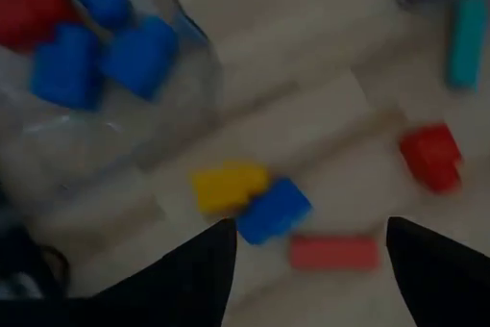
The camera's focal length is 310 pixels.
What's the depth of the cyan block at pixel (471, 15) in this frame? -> 27.4 centimeters.
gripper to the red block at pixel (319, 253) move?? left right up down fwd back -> 1.7 centimeters right, then 9.6 centimeters down, then 12.9 centimeters forward.
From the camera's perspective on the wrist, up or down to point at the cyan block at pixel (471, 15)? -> Up.
